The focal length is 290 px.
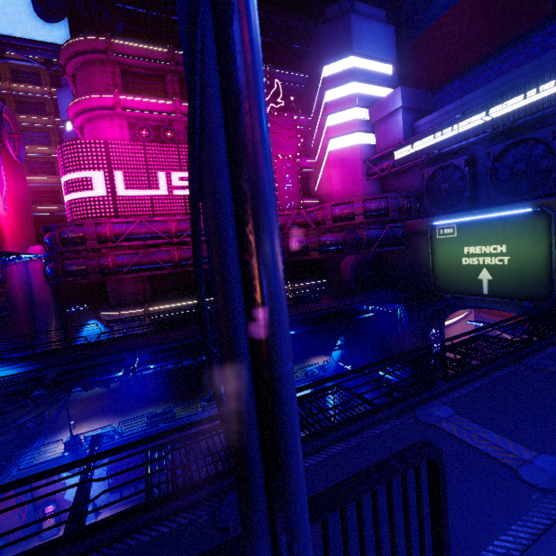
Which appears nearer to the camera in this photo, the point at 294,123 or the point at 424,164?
the point at 424,164

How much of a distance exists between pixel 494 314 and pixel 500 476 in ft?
218

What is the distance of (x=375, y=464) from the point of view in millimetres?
2001

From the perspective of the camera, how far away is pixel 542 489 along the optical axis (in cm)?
488

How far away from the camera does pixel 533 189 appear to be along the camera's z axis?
18.6 metres

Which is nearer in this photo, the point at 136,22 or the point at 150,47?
the point at 150,47

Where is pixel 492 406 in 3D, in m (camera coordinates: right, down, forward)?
(5.45, 3.27, 7.31)

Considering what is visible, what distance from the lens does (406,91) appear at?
26.0 m

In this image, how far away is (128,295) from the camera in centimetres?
2714

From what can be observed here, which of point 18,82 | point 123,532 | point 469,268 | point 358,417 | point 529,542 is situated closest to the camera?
point 529,542

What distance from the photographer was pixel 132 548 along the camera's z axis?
467cm

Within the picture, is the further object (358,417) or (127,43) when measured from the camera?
(127,43)

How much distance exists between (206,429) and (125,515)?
1.82 m

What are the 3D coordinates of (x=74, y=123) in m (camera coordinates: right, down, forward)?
(-18.75, -14.20, 26.59)

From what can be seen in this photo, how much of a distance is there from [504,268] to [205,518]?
822 inches

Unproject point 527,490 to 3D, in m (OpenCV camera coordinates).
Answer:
(4.25, 3.62, 4.91)

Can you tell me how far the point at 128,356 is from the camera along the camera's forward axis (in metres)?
15.5

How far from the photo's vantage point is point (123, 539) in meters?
4.85

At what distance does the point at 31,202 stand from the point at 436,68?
5919 cm

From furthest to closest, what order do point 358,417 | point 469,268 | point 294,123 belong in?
1. point 294,123
2. point 469,268
3. point 358,417

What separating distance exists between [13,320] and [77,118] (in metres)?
20.8

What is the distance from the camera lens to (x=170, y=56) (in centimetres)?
2651

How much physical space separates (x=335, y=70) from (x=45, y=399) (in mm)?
36901
